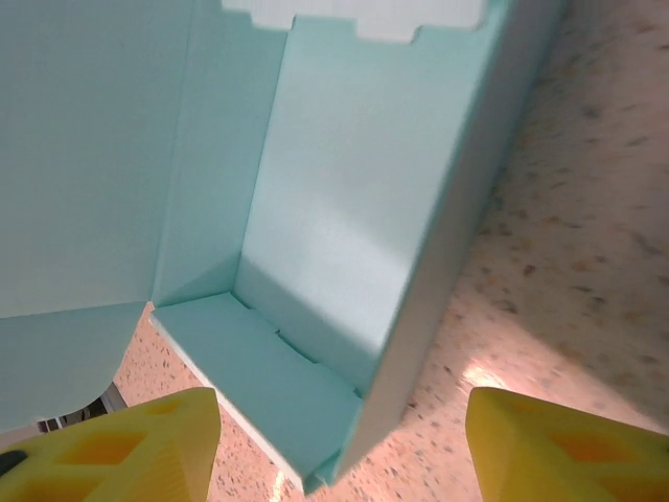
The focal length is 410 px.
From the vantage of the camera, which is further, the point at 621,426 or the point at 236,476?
the point at 236,476

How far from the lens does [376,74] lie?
137 millimetres

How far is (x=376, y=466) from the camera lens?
150 millimetres

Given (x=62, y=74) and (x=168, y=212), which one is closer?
(x=62, y=74)

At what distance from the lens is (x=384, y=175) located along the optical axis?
139mm

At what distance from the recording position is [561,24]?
0.101 m

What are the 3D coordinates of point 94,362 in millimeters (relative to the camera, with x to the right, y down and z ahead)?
(-93, 41, 156)

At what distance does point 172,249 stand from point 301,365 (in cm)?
6.9

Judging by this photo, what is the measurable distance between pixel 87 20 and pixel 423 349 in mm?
136

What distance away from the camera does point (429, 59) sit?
0.125 metres

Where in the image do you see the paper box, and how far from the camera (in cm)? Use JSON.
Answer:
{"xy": [335, 209], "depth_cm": 15.4}

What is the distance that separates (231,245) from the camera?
18.5cm

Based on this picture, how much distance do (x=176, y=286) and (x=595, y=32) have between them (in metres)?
0.163

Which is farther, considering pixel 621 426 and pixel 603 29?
pixel 603 29

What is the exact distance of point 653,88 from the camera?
0.299ft

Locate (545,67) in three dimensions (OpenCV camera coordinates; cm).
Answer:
(5.4, -4.8, 10.5)

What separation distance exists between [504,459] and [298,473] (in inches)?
2.52

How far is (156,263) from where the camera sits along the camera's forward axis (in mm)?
159
